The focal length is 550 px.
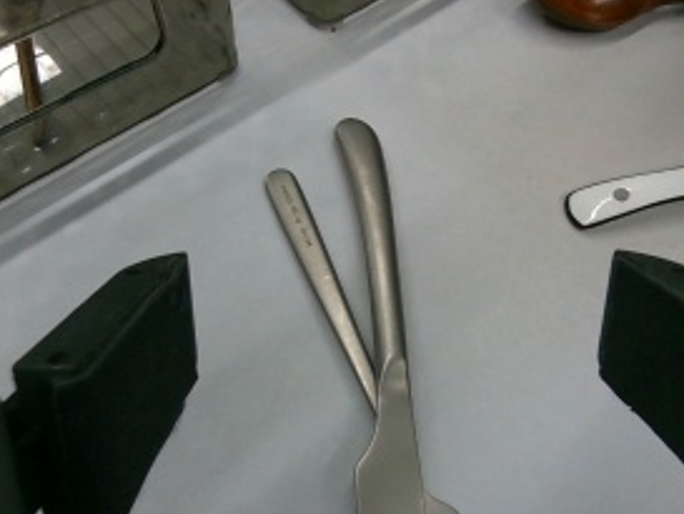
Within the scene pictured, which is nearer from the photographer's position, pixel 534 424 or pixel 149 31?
pixel 534 424

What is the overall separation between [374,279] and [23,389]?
0.144 meters

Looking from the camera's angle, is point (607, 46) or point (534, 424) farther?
point (607, 46)

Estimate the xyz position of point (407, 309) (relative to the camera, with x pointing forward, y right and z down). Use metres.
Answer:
(0.202, 0.024, 0.019)

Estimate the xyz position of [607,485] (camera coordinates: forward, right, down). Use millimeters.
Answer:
(178, 88, 75)

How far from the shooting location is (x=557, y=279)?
21.0 centimetres

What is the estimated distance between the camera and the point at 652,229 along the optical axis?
0.726 feet

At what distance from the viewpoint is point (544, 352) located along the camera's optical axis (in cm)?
19.6

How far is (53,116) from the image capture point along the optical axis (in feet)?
0.638

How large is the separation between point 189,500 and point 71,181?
0.424 feet

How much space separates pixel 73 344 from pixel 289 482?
12.1 cm

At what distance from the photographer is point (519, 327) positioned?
0.200 metres

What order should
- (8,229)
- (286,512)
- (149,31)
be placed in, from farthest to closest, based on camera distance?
1. (149,31)
2. (8,229)
3. (286,512)

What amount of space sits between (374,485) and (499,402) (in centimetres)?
5.3

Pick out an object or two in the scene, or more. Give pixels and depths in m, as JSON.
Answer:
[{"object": "crossed knife", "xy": [377, 307], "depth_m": 0.195}]

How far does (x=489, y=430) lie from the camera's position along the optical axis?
184 millimetres

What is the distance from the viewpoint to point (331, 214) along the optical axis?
21.7 cm

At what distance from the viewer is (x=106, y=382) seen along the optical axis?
69 millimetres
